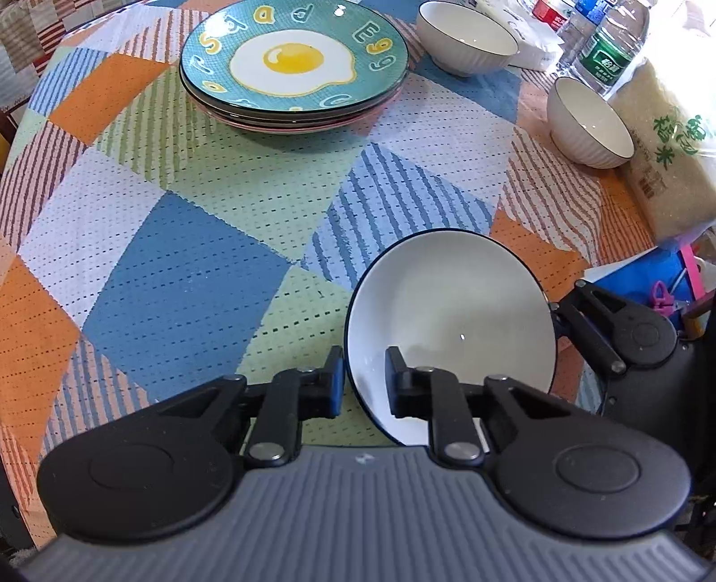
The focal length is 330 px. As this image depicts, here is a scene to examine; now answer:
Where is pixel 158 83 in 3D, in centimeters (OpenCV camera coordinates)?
(-21.2, -20.1, 25.7)

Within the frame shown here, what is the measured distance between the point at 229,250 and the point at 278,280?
0.041 meters

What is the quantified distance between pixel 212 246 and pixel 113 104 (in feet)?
0.728

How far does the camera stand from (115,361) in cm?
17.4

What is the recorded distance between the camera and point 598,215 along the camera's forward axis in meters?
0.283

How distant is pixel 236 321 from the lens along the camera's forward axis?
0.657 feet

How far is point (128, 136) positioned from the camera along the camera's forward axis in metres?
0.231

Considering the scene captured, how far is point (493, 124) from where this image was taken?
305 mm

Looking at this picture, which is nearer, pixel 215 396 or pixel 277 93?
pixel 215 396

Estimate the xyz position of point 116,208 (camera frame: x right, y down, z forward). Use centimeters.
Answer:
(-19.5, -5.3, 20.8)

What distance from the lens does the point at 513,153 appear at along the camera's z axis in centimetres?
29.3

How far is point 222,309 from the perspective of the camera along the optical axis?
201 mm

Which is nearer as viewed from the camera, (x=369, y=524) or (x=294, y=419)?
(x=369, y=524)

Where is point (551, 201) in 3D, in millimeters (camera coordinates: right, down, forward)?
(184, -72, 283)

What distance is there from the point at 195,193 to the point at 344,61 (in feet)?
0.589

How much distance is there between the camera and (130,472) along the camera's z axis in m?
0.045

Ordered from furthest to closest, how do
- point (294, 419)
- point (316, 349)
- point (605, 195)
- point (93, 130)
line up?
point (605, 195) > point (93, 130) > point (316, 349) > point (294, 419)

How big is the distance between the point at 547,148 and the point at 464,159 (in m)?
0.124

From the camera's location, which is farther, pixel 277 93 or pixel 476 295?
pixel 277 93

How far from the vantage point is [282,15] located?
26.6 cm

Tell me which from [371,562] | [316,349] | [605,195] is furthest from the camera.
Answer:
[605,195]

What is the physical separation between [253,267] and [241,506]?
0.598 feet

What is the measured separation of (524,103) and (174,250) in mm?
401
